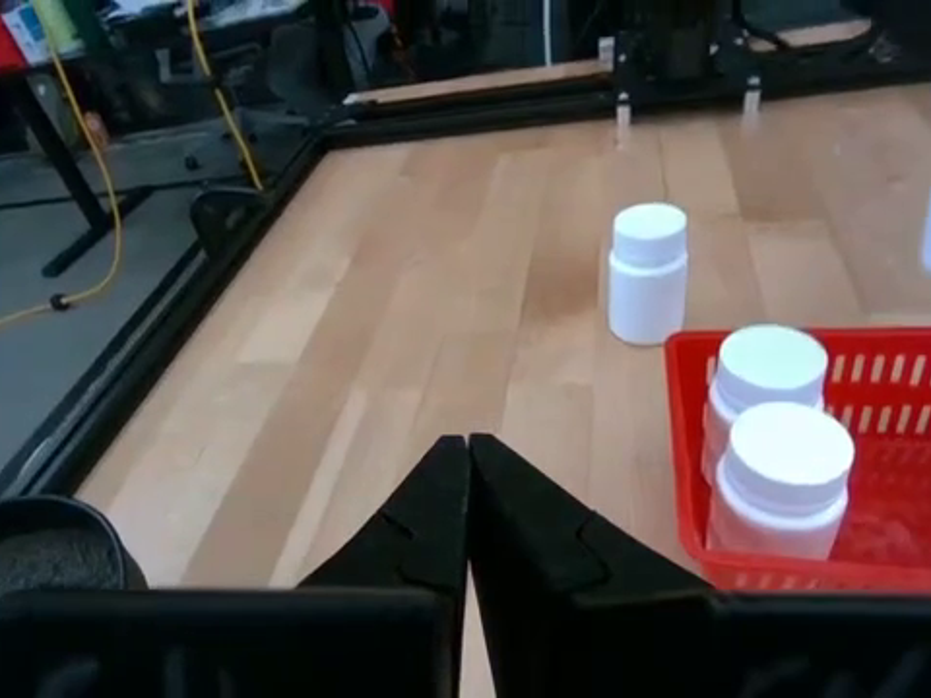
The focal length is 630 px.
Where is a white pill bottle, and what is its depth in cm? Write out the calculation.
Location: (648, 260)
Opposite edges: (647, 204), (647, 344)
Apparent size = 344 - 204 = 140 px
Real size ~ 7.4 cm
Depth = focal length * real size / apparent size = 630 * 7.4 / 140 = 33.3 cm
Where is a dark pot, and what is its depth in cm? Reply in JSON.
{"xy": [6, 520], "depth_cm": 22.0}
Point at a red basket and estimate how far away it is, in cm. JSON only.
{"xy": [924, 390], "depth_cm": 25.2}
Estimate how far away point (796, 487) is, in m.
0.188
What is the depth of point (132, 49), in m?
1.813
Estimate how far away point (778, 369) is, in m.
0.223
